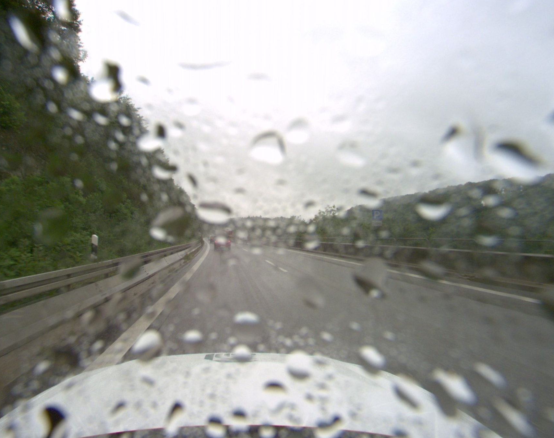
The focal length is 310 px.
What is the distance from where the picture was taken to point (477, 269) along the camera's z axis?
11.4 m

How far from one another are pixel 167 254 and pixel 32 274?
12277 mm

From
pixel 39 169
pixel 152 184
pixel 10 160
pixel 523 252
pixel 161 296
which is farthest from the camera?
pixel 152 184

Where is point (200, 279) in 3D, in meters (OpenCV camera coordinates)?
(-2.76, 2.12, 10.71)

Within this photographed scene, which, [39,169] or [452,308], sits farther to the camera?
[39,169]

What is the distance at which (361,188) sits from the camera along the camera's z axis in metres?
18.3

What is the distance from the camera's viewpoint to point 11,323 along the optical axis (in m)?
3.62

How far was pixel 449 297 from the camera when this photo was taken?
315 inches

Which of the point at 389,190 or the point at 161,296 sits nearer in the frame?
the point at 161,296

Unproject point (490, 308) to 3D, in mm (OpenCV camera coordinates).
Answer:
(4097, 1756, 6906)

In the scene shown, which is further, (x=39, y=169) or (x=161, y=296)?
(x=39, y=169)

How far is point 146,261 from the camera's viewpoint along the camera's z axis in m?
11.4

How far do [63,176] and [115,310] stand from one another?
12.6 meters

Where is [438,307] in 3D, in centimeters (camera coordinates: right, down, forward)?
(321, 180, 701)

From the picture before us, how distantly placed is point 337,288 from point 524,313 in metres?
3.82

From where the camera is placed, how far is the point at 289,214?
31.3 meters

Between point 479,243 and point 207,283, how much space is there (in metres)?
9.09

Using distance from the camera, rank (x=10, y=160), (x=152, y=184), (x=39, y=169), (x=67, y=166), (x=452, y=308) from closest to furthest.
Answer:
(x=452, y=308), (x=10, y=160), (x=39, y=169), (x=67, y=166), (x=152, y=184)

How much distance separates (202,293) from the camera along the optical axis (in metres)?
8.08

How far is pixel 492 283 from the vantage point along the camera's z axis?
983 centimetres

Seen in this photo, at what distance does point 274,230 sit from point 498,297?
58.6 meters

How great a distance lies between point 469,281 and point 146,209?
31588mm

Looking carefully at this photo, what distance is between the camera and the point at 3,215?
763 cm
